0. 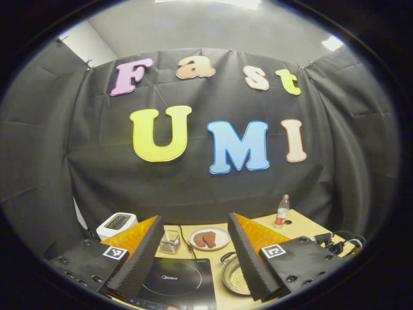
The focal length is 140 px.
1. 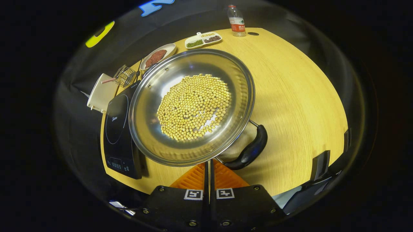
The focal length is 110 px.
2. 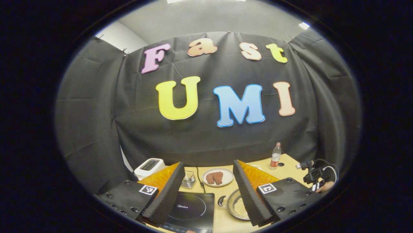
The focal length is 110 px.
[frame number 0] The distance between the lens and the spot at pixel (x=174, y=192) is 74 cm.
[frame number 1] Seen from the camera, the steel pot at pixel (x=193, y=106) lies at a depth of 20 cm.
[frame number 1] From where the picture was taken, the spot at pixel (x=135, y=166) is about 19 cm away.
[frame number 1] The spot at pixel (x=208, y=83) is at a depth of 20 cm.
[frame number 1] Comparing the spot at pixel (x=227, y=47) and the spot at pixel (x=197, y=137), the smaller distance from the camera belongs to the spot at pixel (x=197, y=137).
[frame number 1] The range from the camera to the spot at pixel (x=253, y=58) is 25 cm.
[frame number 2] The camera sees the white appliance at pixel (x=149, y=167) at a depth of 50 cm.
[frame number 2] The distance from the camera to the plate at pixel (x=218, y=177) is 58 cm.
